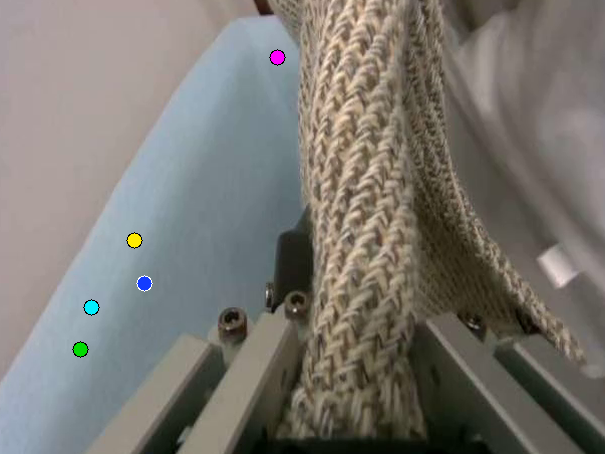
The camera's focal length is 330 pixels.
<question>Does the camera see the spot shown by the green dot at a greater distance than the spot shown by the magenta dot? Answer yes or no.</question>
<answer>no</answer>
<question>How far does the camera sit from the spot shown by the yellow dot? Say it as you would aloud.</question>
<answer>thirty-nine centimetres</answer>
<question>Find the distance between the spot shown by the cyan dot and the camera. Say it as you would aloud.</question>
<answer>thirty-six centimetres</answer>
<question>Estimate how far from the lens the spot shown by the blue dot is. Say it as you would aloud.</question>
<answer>thirty-eight centimetres</answer>
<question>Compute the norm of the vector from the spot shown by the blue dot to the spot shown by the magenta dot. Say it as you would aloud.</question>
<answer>thirty-four centimetres</answer>
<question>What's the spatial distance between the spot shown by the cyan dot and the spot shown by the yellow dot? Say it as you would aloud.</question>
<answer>seven centimetres</answer>
